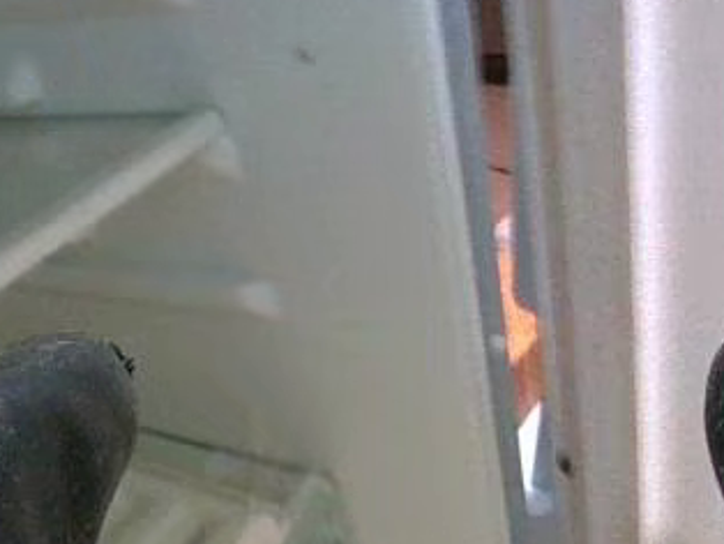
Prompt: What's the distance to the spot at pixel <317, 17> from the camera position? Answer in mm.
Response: Approximately 305 mm.

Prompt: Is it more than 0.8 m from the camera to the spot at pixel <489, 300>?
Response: no

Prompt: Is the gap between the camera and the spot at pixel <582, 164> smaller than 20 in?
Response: yes

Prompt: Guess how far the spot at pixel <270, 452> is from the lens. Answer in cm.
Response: 44.5 cm or so.

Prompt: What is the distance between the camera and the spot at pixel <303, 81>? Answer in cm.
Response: About 32.1 cm from the camera.

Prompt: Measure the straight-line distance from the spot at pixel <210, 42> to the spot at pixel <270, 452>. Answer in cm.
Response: 20.3 cm or so.

